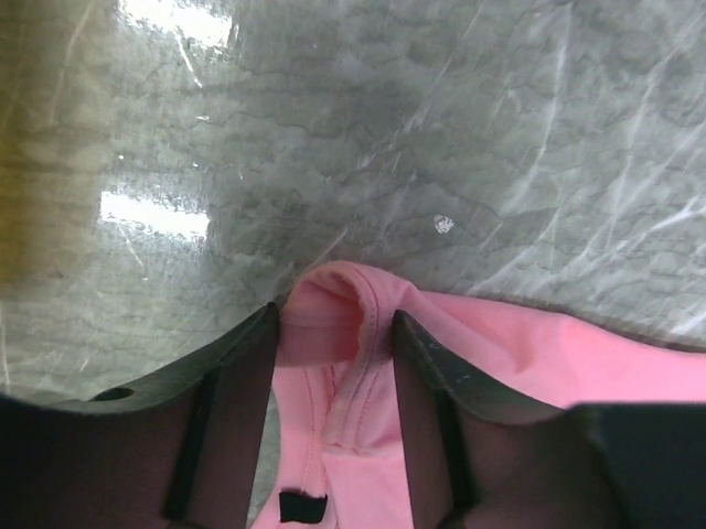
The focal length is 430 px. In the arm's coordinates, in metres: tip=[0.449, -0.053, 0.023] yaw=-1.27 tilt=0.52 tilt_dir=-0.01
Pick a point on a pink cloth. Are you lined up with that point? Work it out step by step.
Pink cloth: pixel (334, 377)
Where the gripper would land: (334, 318)
Error right in the picture ≈ -0.001 m
Error up in the picture ≈ -0.019 m
Picture right, in the arm's axes = (cos(yaw), sin(yaw)) = (cos(-1.27), sin(-1.27)) = (0.296, -0.955)
Picture up, in the arm's axes = (-sin(yaw), cos(yaw)) = (0.955, 0.296)
Move = error right * picture right + error up * picture up = -0.001 * (0.296, -0.955) + (-0.019) * (0.955, 0.296) = (-0.018, -0.005) m
Target = tip + move = (0.449, -0.053) + (-0.018, -0.005) = (0.431, -0.058) m
Length of the move = sqrt((-0.018)^2 + (-0.005)^2) = 0.019 m
Lined up (within 0.02 m)? 0.019 < 0.02, so yes
